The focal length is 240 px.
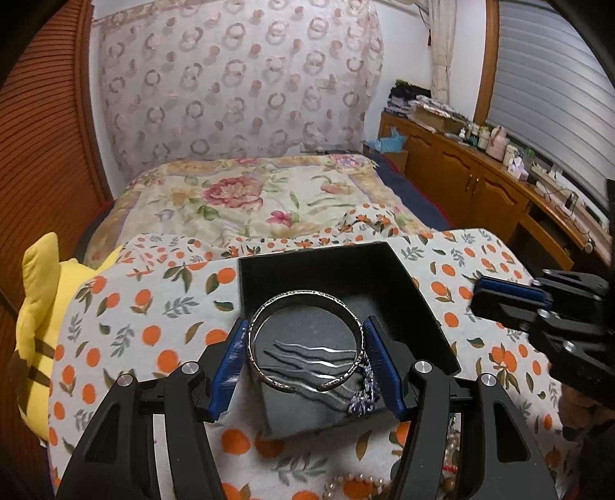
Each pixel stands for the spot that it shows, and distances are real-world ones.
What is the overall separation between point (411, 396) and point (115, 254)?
1.894 feet

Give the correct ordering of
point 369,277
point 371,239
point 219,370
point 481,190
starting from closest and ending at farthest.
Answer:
point 219,370, point 369,277, point 371,239, point 481,190

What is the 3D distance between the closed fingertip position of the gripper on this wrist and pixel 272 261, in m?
0.07

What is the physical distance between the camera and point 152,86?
110.4cm

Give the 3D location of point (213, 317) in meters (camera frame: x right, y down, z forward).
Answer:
(-0.086, 0.050, 0.200)

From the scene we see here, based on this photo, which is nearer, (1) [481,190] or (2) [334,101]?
(1) [481,190]

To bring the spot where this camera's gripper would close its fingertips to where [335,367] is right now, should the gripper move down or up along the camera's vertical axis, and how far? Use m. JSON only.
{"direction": "down", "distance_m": 0.019}

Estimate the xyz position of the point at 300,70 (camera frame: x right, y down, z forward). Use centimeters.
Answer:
(-5.6, -148.7, 139.5)

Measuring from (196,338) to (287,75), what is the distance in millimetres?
1941

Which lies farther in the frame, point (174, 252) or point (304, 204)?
point (304, 204)

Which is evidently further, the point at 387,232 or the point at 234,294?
the point at 387,232

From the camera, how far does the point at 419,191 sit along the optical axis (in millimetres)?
1042

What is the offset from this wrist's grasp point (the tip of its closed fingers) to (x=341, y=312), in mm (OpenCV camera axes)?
(19, -7, -2)

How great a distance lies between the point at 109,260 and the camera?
386 millimetres

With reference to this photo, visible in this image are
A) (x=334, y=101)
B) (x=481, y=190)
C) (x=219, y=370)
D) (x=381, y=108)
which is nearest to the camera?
(x=219, y=370)

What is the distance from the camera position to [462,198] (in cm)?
124.3

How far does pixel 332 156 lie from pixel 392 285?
48.84 inches

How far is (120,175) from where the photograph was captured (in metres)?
1.47

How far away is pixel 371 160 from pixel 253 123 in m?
1.02

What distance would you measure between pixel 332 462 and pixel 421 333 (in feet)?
0.38

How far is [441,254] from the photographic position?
0.29 meters

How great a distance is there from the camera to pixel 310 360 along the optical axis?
0.12 meters

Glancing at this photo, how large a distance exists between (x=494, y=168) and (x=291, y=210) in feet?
3.92

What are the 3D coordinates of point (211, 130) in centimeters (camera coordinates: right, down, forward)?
(-75.6, -103.4, 154.6)

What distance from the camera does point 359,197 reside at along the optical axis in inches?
37.33

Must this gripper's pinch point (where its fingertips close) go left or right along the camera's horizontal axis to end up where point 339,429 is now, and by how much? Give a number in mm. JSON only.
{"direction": "right", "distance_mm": 24}

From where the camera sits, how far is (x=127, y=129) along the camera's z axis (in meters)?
1.24
